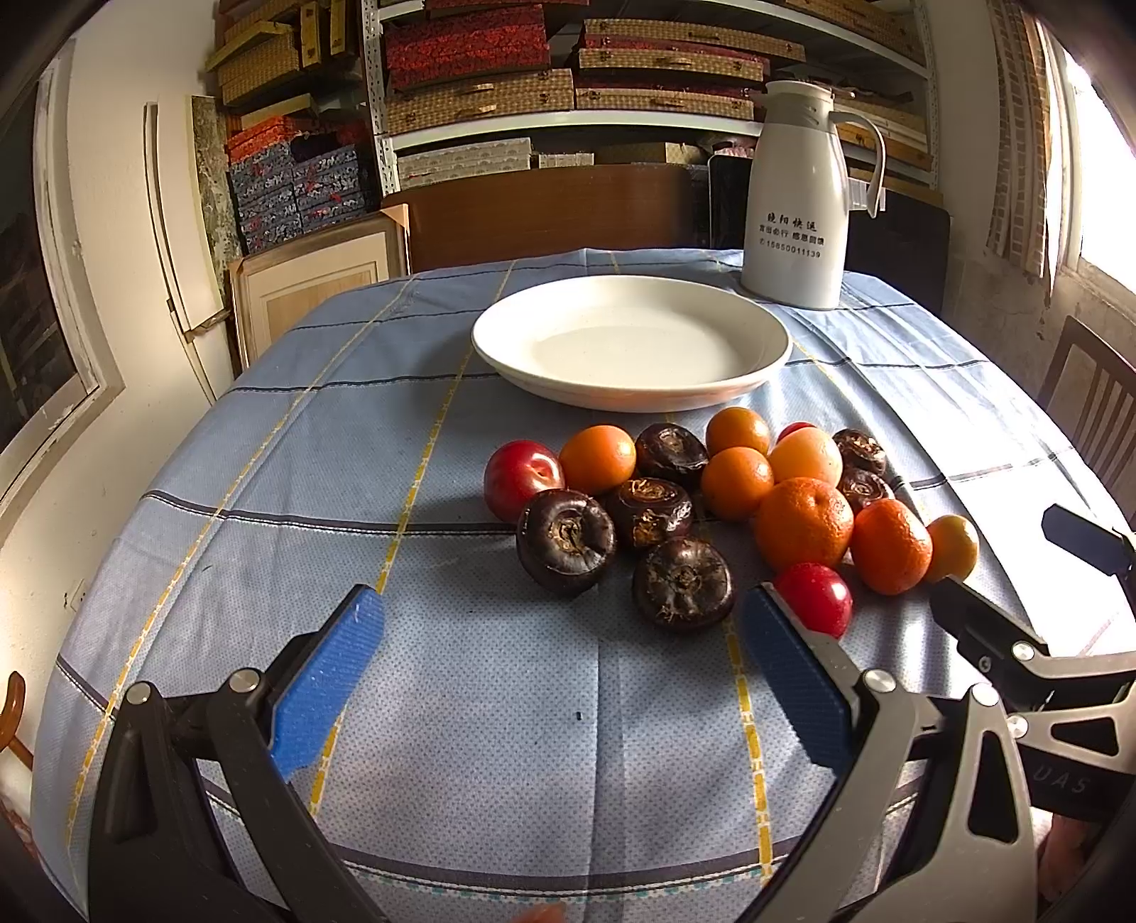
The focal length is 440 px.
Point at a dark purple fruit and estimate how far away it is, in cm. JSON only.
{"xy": [566, 537], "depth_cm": 18.3}
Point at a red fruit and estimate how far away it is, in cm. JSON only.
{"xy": [522, 469], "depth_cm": 20.3}
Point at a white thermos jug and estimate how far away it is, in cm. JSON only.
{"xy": [799, 206], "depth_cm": 38.8}
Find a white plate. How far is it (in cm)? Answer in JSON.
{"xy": [629, 344], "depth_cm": 36.4}
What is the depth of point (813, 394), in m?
0.300
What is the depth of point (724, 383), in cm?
24.0
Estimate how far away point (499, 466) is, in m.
0.206
